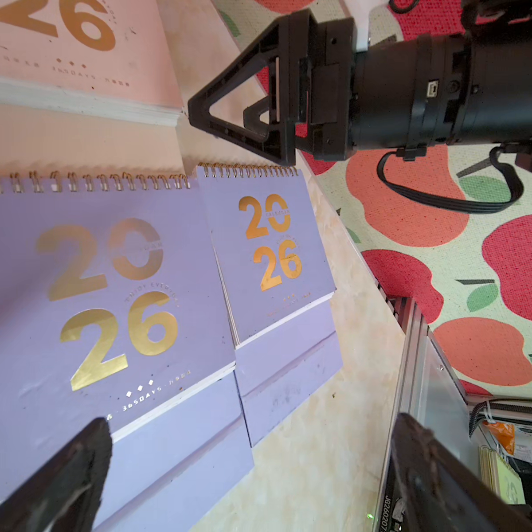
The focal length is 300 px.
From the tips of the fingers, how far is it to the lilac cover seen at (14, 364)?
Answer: 12.9 centimeters.
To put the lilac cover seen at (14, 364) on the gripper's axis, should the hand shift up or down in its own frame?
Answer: Down.
